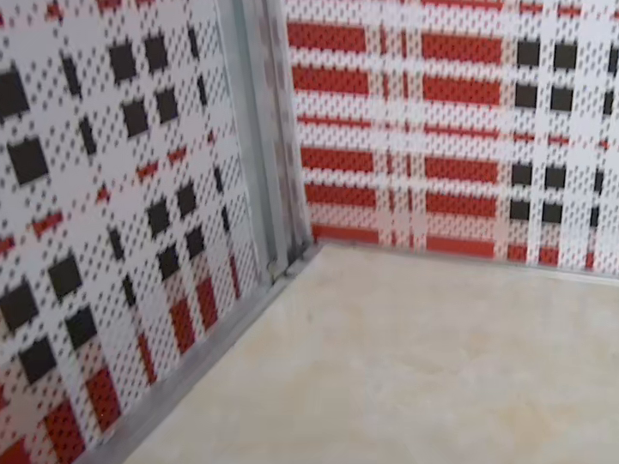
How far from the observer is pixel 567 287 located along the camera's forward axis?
0.467 m

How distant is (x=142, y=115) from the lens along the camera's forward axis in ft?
1.519

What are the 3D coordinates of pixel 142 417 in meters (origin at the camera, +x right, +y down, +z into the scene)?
(-0.106, 0.122, 0.469)

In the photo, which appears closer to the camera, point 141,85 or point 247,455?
point 247,455

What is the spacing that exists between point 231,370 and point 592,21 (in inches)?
14.50

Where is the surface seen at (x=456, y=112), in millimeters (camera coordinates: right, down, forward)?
(131, -101, 510)

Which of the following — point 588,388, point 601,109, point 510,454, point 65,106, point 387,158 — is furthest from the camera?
point 387,158

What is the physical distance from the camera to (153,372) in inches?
19.74

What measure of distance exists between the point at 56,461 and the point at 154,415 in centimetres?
6.2

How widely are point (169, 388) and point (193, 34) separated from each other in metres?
0.252

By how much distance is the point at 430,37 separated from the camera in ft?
1.613

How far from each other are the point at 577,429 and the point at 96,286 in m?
0.322

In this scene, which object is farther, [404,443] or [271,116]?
[271,116]

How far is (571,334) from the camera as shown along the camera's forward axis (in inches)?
16.23

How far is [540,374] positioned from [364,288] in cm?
17.4

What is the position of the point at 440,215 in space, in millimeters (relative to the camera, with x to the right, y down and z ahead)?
(128, -15, 561)

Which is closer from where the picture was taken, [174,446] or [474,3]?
[174,446]

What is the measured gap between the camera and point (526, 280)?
489 millimetres

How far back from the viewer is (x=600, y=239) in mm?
495

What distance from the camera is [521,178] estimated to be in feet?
1.662

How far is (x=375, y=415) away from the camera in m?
0.369

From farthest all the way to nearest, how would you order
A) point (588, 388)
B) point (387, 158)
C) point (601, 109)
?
point (387, 158)
point (601, 109)
point (588, 388)

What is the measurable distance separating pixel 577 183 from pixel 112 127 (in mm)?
359
